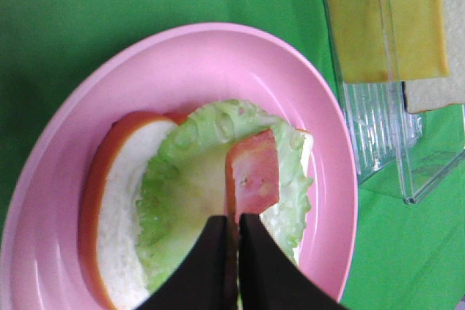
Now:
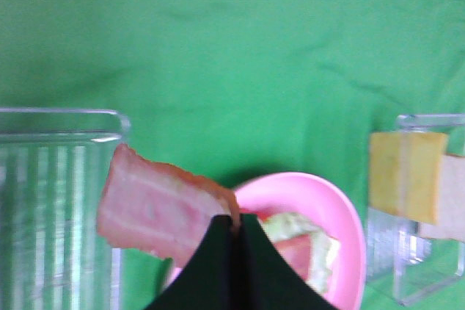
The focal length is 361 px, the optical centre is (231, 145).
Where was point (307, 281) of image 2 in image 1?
[278, 202]
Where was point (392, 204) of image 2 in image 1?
[375, 66]
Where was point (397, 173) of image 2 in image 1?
[376, 15]
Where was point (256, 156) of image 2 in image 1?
[145, 17]
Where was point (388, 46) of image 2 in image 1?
out of view
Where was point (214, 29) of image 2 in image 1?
out of view
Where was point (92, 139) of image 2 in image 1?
out of view
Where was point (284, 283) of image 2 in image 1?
on the gripper
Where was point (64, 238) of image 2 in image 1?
out of view
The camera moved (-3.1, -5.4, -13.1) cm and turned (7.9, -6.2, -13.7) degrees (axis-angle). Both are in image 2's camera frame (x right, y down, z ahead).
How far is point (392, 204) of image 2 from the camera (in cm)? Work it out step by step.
Same point in image 1: (375, 66)
Lens distortion: small
With the camera's turn undone = (375, 66) rotated by (-7.9, 6.2, 13.7) degrees = (429, 156)
Disparity in y = 156 − 204 = -48 px
Pixels from centre = 156 − 145 = 11 px
Depth = (focal length × move down − pixels from centre × move ahead) ÷ disparity = (361 × (-5.4) − 11 × (-13.1)) ÷ (-48) = (-1949.4 − (-144.1)) ÷ (-48) = -1805.3 ÷ (-48) = 37.6 cm
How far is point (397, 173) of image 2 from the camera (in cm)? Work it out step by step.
Same point in image 1: (376, 15)
Lens distortion: small
With the camera's turn undone = (376, 15) rotated by (-7.9, 6.2, 13.7) degrees = (439, 106)
Disparity in y = 106 − 173 = -67 px
Pixels from centre = 106 − 145 = -39 px
Depth = (focal length × move down − pixels from centre × move ahead) ÷ disparity = (361 × (-5.4) − (-39) × (-13.1)) ÷ (-67) = (-1949.4 − 510.9) ÷ (-67) = -2460.3 ÷ (-67) = 36.7 cm
